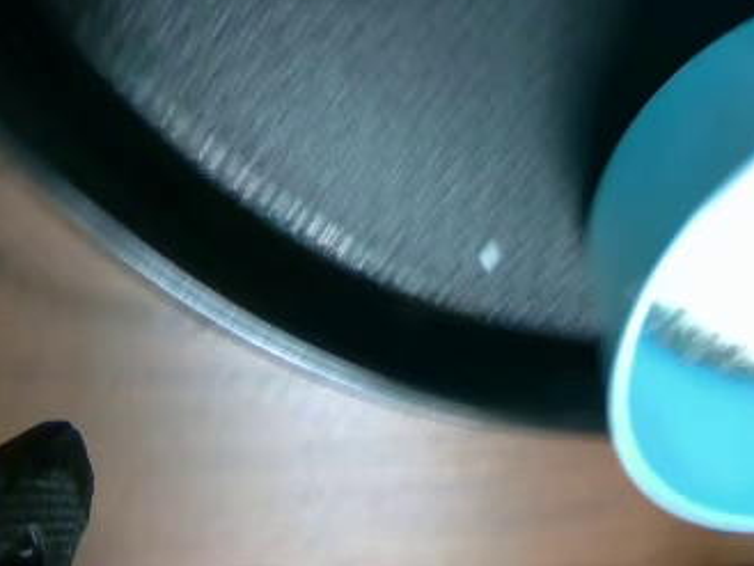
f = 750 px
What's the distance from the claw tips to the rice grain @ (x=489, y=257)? 77 millimetres.
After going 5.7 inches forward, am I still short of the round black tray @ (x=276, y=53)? Nope.
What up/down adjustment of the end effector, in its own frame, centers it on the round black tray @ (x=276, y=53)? 35 millimetres up.
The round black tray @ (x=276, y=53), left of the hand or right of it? Left.
